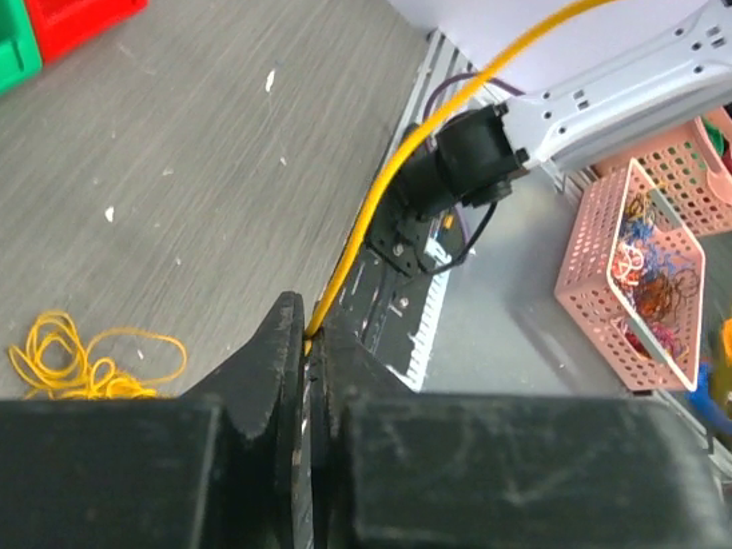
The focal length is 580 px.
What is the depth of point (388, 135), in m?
0.677
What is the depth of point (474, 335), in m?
0.640
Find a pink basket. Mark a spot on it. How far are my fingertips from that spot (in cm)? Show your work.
Where the fingertips would meet: at (302, 301), depth ≈ 14.9 cm
Pink basket: at (593, 301), depth ≈ 73.3 cm
Forward = object depth - fingertip depth = 73.3 - 14.9 = 58.4 cm
Right of the fingertips ≈ 36.2 cm
Down from the fingertips ≈ 7.0 cm
Distance = √(forward² + right² + down²) = √(58.4² + 36.2² + 7.0²) = 69.1 cm
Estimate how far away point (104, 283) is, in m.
0.412
